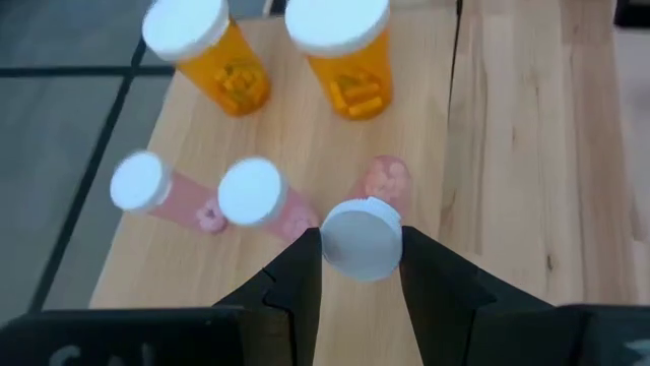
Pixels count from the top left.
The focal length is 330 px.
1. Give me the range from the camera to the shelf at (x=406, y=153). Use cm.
~17.8 cm.
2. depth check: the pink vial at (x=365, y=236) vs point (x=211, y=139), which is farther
Point (x=211, y=139).
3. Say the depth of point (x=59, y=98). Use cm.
~181.0 cm.
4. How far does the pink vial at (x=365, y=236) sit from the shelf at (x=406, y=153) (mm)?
~93 mm.
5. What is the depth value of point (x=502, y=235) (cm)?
~28.6 cm.
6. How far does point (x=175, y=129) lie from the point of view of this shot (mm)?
~225 mm.
